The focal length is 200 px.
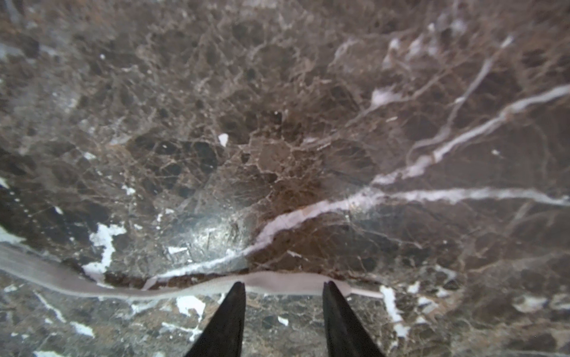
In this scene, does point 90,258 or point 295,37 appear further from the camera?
point 90,258

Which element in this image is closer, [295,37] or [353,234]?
[295,37]

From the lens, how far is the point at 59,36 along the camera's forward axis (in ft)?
0.249

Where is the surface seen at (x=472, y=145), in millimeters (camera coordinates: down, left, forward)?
(-13, -80, 84)

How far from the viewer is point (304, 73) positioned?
0.255ft

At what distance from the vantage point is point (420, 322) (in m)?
0.115

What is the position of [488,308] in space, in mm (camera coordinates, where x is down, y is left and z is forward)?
(67, -114, 111)

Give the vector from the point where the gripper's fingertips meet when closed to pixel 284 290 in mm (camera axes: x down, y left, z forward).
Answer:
(7, -1, 16)

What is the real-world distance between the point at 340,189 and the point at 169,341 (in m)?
0.136

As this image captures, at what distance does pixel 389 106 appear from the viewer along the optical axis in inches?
3.18

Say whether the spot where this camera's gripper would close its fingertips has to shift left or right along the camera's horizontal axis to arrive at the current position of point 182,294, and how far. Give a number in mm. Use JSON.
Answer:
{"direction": "left", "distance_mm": 57}

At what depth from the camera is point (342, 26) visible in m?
0.073

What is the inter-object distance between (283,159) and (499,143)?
0.300 feet

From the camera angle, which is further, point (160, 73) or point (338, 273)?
point (338, 273)

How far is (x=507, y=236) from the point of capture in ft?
0.318

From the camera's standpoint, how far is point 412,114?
0.081 metres

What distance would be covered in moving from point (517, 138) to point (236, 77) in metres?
0.118

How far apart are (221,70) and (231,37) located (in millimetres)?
11

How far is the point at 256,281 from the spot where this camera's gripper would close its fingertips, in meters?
0.020

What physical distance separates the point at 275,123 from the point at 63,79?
8.7 cm

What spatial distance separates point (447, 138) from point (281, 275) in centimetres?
9.8

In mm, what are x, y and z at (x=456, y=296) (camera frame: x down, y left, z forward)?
(59, -94, 108)

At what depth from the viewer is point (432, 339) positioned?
0.118 m

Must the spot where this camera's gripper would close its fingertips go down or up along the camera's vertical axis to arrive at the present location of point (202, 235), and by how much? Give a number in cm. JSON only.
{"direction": "up", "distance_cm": 2.4}

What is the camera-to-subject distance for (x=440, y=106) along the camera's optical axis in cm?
8.0
